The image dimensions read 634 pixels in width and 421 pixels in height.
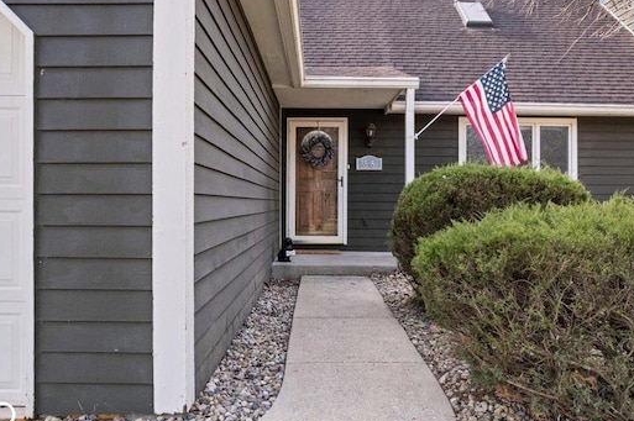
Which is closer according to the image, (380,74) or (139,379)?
(139,379)

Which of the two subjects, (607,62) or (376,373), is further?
(607,62)

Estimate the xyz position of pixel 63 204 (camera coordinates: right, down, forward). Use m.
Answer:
(-1.20, -0.03, 2.19)

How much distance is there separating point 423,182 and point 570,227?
2116mm

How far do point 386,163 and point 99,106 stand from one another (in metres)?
5.15

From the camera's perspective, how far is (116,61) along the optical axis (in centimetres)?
215

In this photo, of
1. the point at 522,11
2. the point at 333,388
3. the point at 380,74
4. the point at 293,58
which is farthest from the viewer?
the point at 522,11

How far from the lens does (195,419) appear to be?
86.9 inches

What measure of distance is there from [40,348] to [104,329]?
314 mm

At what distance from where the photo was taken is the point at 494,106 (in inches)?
210

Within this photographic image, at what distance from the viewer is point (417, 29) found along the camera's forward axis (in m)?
7.91

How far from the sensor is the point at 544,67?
7.16 meters

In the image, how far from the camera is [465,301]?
2.12 metres

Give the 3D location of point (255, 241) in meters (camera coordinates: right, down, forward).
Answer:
(-0.59, 0.29, 4.42)

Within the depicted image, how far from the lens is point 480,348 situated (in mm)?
2139

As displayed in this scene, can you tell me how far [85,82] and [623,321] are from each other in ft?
8.44

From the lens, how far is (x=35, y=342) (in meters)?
2.19

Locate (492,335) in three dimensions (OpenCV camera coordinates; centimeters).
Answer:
(80, 57, 210)

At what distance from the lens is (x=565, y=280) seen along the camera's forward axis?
1.91m

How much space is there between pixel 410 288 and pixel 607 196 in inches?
157

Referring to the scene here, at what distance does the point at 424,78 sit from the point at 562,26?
10.8ft

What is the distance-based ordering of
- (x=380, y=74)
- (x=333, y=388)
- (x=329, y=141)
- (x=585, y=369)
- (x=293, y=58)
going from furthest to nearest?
(x=329, y=141) → (x=380, y=74) → (x=293, y=58) → (x=333, y=388) → (x=585, y=369)
